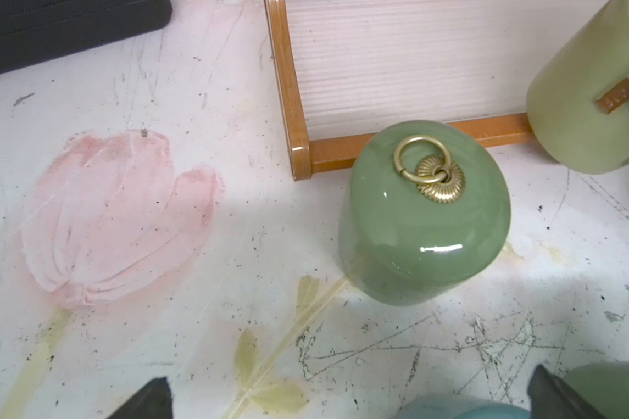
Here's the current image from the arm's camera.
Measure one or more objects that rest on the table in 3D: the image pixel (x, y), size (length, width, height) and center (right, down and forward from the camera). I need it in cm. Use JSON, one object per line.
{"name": "green canister", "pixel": [426, 208], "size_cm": [7.2, 6.9, 9.0], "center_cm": [4.8, 1.0, 18.9]}

